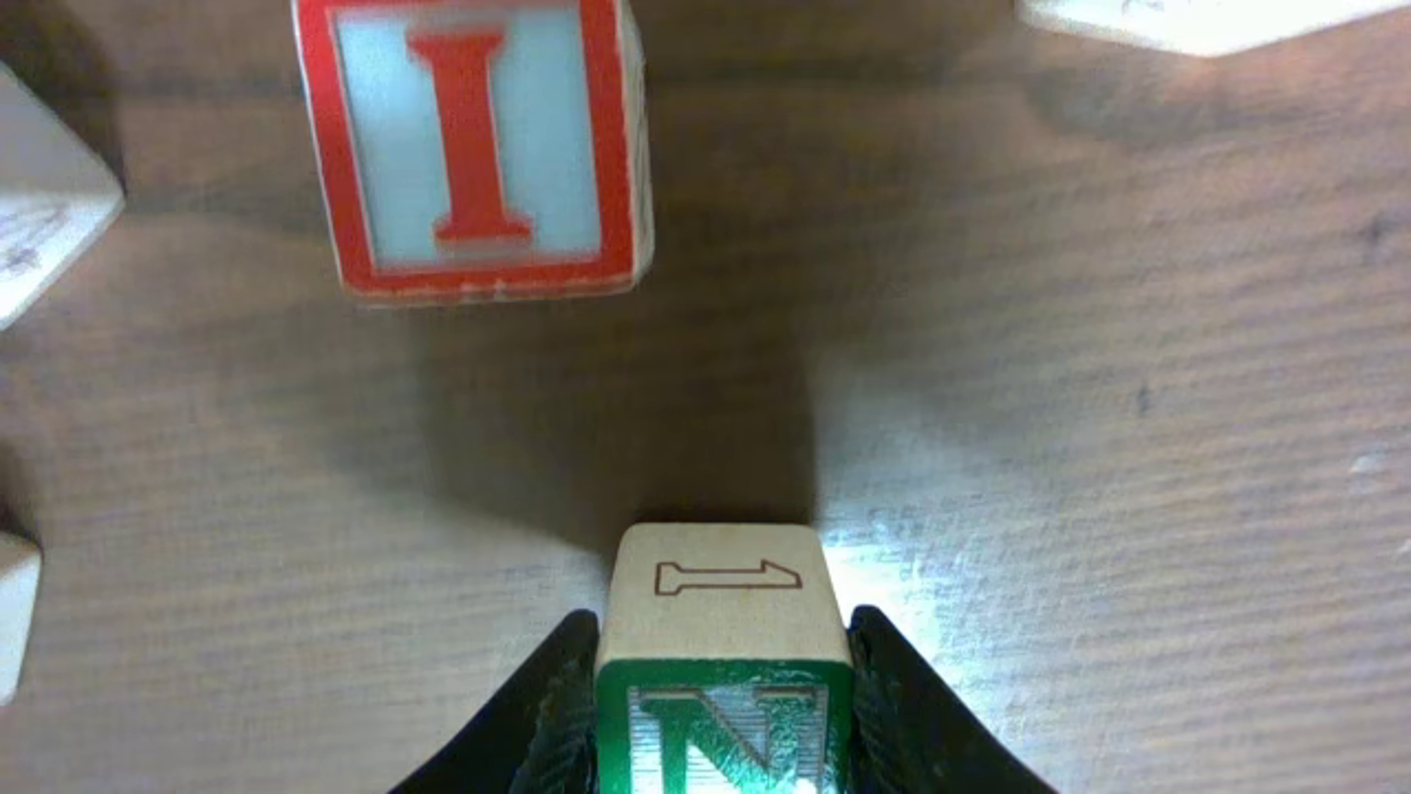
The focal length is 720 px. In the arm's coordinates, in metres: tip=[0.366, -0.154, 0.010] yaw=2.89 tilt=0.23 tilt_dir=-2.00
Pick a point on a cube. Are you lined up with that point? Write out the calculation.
Cube: at (722, 684)
Going straight down, the gripper lands at: (703, 651)
Error right in the image ≈ 0.001 m
Error up in the image ≈ 0.007 m, ignoring height (the point only appears below the landing spot because of the viewpoint)
Image right, in the arm's axes = (cos(yaw), sin(yaw)) = (cos(2.89), sin(2.89)) = (-0.969, 0.249)
Image up, in the arm's axes = (-sin(yaw), cos(yaw)) = (-0.249, -0.969)
Move = error right * image right + error up * image up = 0.001 * (-0.969, 0.249) + 0.007 * (-0.249, -0.969) = (-0.003, -0.007) m
Goal = tip + move = (0.366, -0.154) + (-0.003, -0.007) = (0.363, -0.161) m
Length of the move = sqrt((-0.003)^2 + (-0.007)^2) = 0.008 m
Lined up (within 0.02 m)? 0.008 < 0.02, so yes
